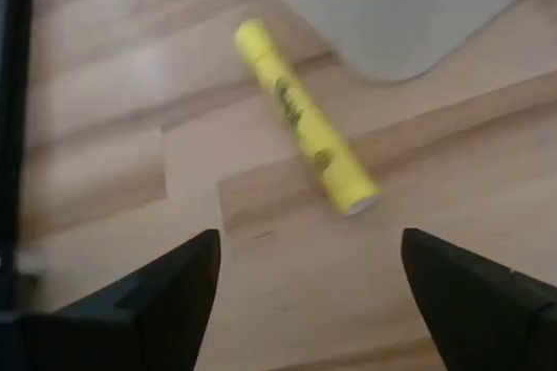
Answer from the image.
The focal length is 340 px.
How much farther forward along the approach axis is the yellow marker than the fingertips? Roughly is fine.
Approx. 4 cm.
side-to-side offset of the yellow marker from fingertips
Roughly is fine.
Roughly 2 cm to the right.
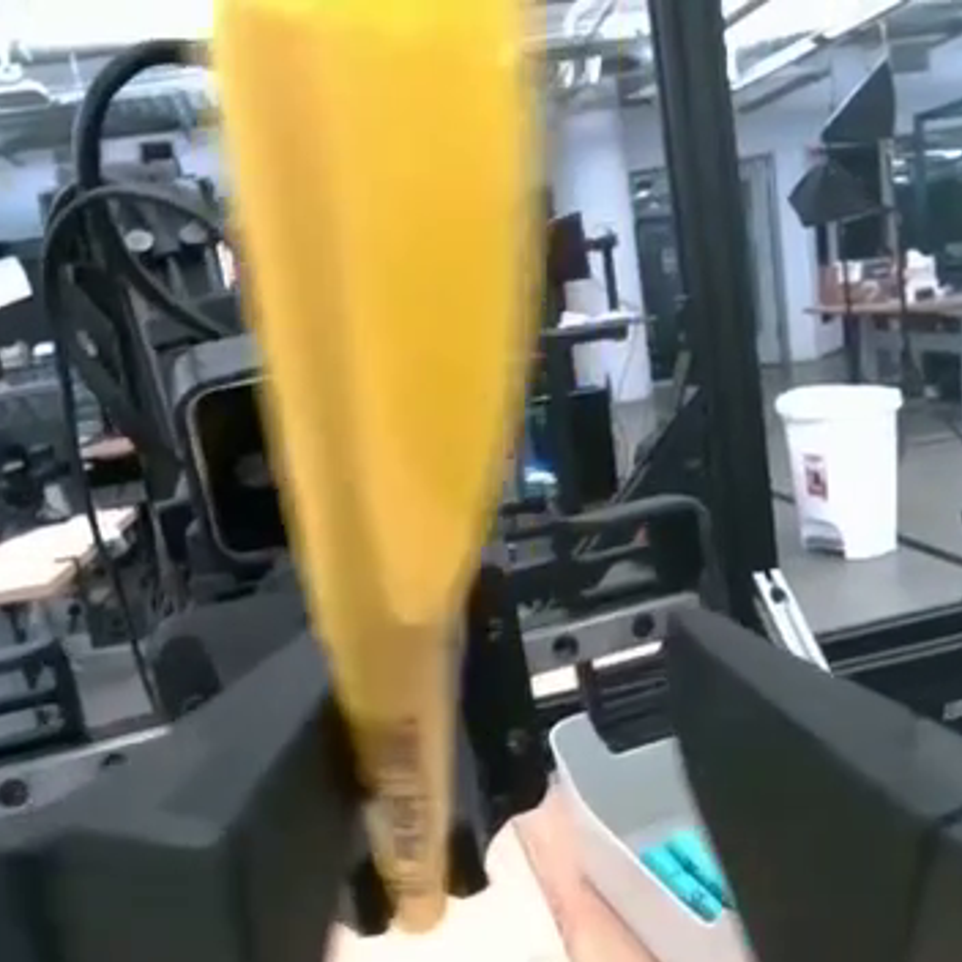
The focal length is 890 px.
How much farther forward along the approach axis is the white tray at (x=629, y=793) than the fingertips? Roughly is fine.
Approx. 33 cm.
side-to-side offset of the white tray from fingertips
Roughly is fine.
Roughly 10 cm to the right.
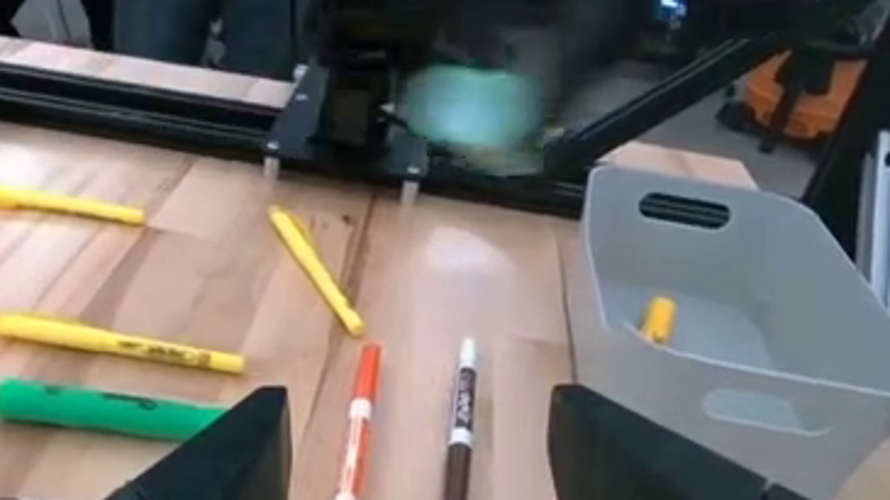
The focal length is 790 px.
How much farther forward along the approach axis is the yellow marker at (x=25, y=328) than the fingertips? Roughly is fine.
Approx. 29 cm.
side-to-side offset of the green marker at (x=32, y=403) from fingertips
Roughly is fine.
Roughly 16 cm to the left.
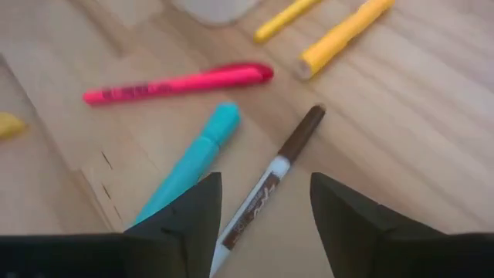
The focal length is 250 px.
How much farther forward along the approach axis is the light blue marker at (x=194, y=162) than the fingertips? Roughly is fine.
Approx. 4 cm.
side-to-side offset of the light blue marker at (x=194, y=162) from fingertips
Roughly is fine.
Roughly 4 cm to the left.
